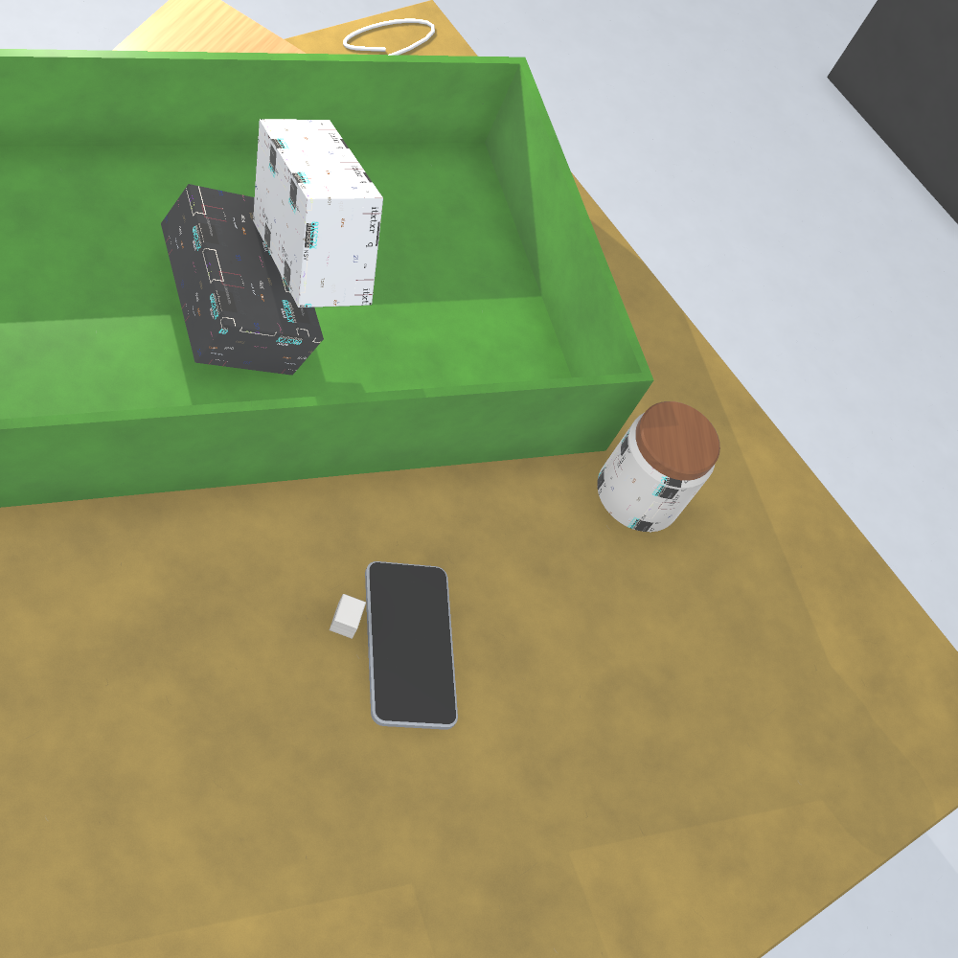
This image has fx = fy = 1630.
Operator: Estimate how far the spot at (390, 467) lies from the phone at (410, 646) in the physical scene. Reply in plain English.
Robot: The distance separating the phone at (410, 646) and the spot at (390, 467) is roughly 0.6 feet.
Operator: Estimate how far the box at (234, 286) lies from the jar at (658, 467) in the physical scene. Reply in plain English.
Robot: The distance separating the jar at (658, 467) and the box at (234, 286) is roughly 1.3 feet.
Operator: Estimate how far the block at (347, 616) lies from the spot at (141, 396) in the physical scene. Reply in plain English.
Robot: The distance separating the spot at (141, 396) and the block at (347, 616) is roughly 0.9 feet.
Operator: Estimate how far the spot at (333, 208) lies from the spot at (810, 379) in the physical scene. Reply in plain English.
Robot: The distance separating the spot at (810, 379) and the spot at (333, 208) is roughly 5.4 feet.
